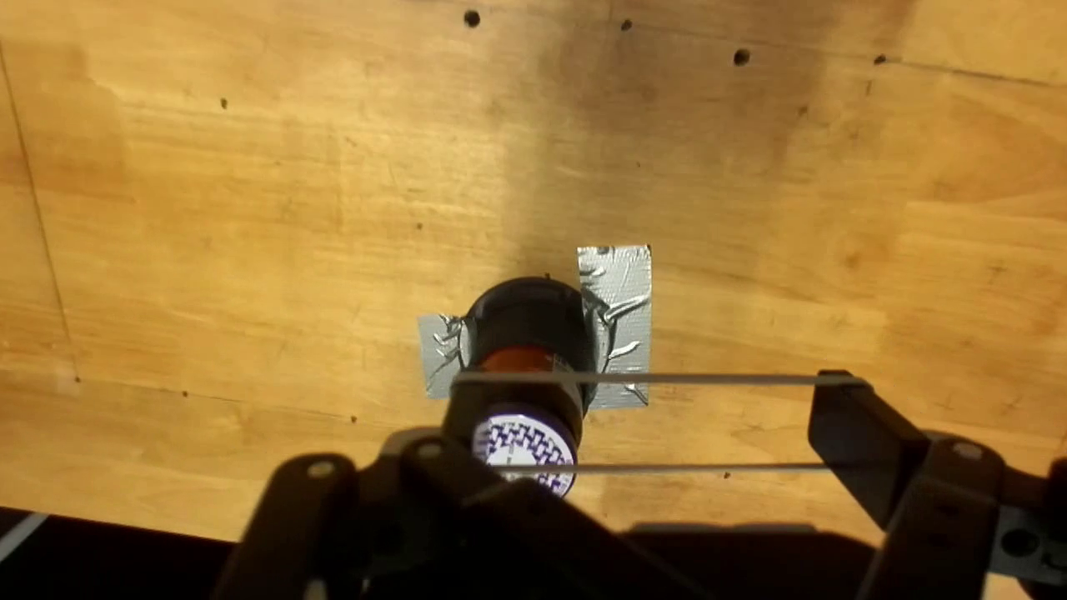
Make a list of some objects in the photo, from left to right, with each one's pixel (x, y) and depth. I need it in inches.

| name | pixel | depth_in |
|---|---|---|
| silver duct tape | [444, 339] | 17.7 |
| black cylindrical holder | [524, 323] | 15.4 |
| silver duct tape | [616, 282] | 16.6 |

